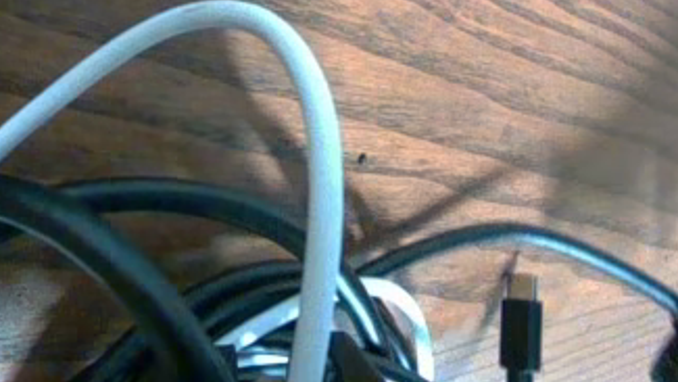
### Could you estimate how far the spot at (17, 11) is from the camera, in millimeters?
77 millimeters

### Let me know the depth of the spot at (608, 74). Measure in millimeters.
197 millimeters

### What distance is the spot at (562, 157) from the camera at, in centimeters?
19.6 centimeters

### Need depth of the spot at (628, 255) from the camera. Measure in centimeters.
25.9 centimeters

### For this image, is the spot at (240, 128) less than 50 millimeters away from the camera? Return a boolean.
False

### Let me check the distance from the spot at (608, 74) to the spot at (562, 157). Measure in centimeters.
2.7 centimeters

